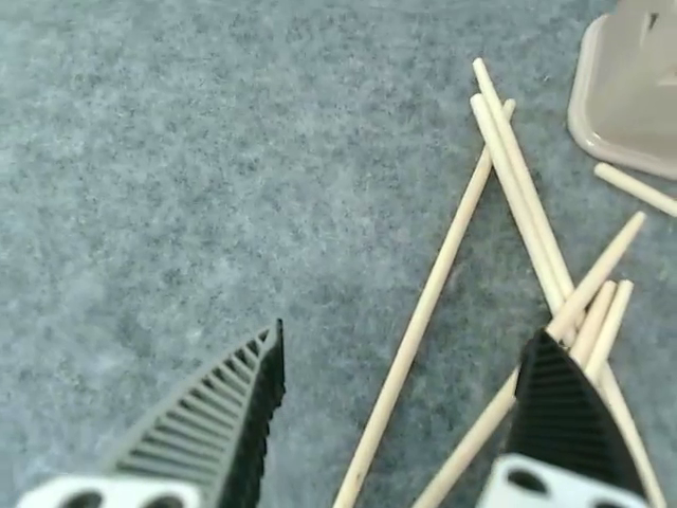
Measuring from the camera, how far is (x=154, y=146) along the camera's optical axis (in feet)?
0.625

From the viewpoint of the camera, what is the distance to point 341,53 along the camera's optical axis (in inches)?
8.10

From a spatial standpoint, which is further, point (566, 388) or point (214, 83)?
point (214, 83)

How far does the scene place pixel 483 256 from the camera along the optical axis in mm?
185

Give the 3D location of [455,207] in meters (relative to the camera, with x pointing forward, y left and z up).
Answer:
(0.190, -0.046, 0.018)

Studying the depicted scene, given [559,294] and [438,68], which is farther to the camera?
[438,68]

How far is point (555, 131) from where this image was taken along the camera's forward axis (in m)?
0.201

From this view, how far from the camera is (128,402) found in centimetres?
16.6

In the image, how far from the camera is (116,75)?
0.651 feet

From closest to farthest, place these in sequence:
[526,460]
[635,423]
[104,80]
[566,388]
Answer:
[526,460], [566,388], [635,423], [104,80]

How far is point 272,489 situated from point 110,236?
4.26 inches

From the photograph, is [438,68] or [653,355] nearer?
[653,355]

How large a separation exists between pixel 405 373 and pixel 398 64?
12.9 centimetres

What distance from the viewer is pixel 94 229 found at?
0.181 metres

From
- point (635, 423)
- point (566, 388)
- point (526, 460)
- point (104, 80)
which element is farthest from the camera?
point (104, 80)

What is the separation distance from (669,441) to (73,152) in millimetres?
247

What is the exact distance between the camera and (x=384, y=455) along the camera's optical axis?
16.5 cm

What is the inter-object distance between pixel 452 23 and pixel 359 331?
142 millimetres

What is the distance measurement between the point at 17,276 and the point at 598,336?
0.212 meters

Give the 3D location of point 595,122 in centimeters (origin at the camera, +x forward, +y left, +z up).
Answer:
(19.2, -10.2, 5.3)

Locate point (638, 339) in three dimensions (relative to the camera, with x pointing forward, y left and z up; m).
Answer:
(0.179, -0.112, -0.032)

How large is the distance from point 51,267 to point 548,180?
0.195 meters

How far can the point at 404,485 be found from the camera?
0.534 feet
